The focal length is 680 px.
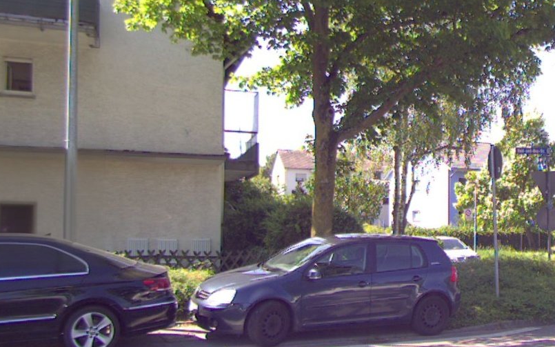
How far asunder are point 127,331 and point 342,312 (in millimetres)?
2890

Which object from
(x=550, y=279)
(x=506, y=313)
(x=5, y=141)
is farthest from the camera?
(x=5, y=141)

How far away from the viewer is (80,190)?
18498mm

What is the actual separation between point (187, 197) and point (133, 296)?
9882mm

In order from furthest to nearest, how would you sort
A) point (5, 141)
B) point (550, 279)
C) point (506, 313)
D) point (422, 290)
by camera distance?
point (5, 141), point (550, 279), point (506, 313), point (422, 290)

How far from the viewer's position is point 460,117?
65.3 ft

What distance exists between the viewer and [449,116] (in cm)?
1904

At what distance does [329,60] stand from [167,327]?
6032 millimetres

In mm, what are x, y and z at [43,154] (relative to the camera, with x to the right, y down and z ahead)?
(-5633, -406, 18421)

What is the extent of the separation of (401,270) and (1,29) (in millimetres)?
12290

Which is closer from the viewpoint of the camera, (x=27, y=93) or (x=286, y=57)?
(x=286, y=57)

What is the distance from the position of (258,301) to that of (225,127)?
37.6 ft

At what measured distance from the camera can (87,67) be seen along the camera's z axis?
61.5 feet

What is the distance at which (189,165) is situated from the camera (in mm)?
19020

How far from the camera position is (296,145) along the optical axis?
1468cm

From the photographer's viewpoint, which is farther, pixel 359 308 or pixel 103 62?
pixel 103 62

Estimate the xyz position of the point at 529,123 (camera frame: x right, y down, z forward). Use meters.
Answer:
(16.76, -3.27, 43.41)

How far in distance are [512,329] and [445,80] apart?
4.67 metres

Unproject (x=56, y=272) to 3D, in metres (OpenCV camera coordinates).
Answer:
(-2.59, 1.16, 8.83)

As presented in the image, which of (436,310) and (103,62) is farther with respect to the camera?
(103,62)

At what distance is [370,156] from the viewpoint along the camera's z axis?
2300 centimetres

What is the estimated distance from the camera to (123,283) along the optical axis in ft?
29.8

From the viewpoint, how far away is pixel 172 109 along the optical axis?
19.0m
